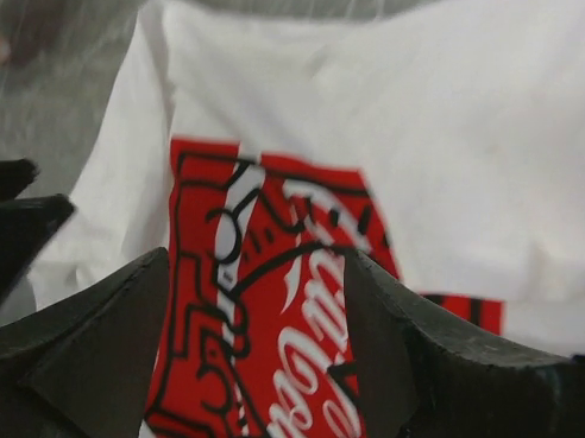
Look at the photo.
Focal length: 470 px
Prompt: How much distance separates the camera from the surface at (x=583, y=99)?
Response: 21.4 cm

Prompt: The surface at (x=142, y=342) is how far from the surface at (x=272, y=83)?
Response: 23.6 cm

Prompt: Verify: the surface at (x=45, y=16) has smaller depth from the camera than the surface at (x=272, y=83). (Y/N)
Response: N

Prompt: Camera-to-surface at (x=214, y=379) range?
Response: 35.7 cm

Prompt: For this image, determine the depth of the surface at (x=95, y=394).
Response: 8.7 cm

Prompt: Can you see whether the surface at (x=142, y=342) or the surface at (x=76, y=360) is farther from the camera?
Response: The surface at (x=142, y=342)

Prompt: The surface at (x=583, y=99) to the surface at (x=45, y=16), how far?
Response: 52.3 cm

